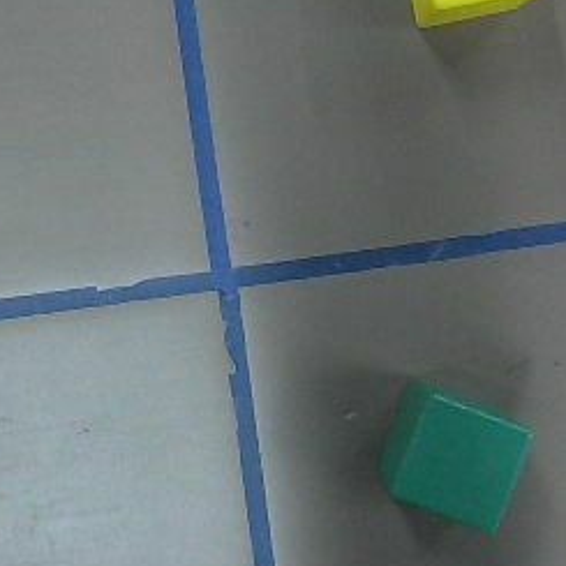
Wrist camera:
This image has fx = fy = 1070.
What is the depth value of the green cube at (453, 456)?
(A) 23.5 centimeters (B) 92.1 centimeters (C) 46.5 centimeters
(C) 46.5 centimeters
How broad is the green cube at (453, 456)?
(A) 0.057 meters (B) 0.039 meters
(A) 0.057 meters
